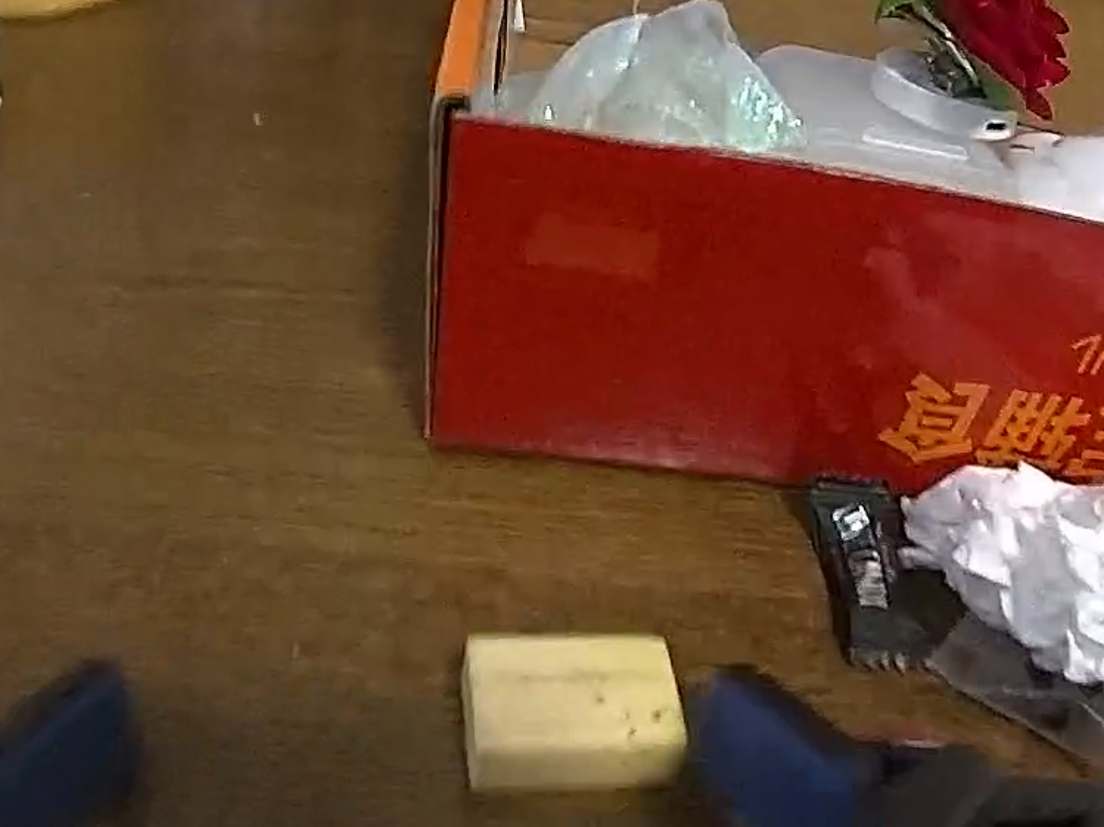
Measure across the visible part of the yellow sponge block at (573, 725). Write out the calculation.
Real size ~ 2.2 cm
Edge pixels: (572, 636), (575, 788)
Size in the image = sqrt((575 - 572)**2 + (788 - 636)**2) = 152 px
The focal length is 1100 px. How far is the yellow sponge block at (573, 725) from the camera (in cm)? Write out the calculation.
Depth = focal length * real size / size in the image = 1100 * 2.2 / 152 = 15.9 cm
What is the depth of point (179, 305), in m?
0.24
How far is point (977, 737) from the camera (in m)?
0.16
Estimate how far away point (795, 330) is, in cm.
17.8
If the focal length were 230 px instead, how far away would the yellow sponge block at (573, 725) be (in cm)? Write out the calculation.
Depth = focal length * real size / size in the image = 230 * 2.2 / 152 = 3.3 cm
